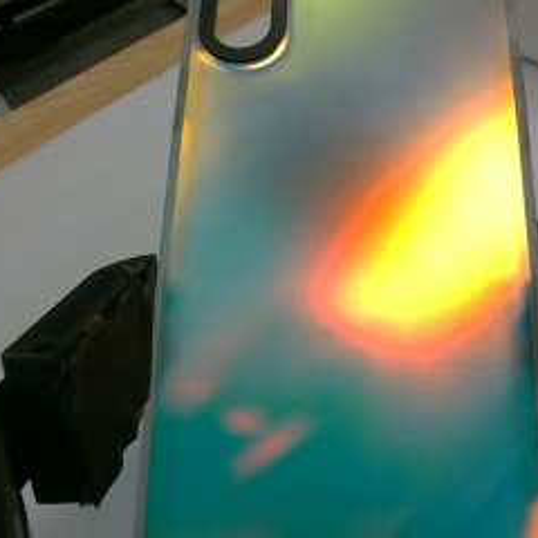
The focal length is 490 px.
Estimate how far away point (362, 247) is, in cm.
8.4
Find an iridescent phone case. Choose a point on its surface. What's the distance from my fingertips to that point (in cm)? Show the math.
Where the fingertips would meet: at (341, 302), depth: about 11.4 cm
Iridescent phone case: at (348, 415), depth: about 7.9 cm
Forward = object depth - fingertip depth = 7.9 - 11.4 = -3.5 cm
Right of the fingertips: about -0.2 cm
Down from the fingertips: about 1.6 cm
Distance = sqrt(forward^2 + right^2 + down^2) = sqrt((-3.5)^2 + (-0.2)^2 + 1.6^2) = 3.9 cm
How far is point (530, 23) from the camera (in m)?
0.298
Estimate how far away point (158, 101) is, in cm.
34.3
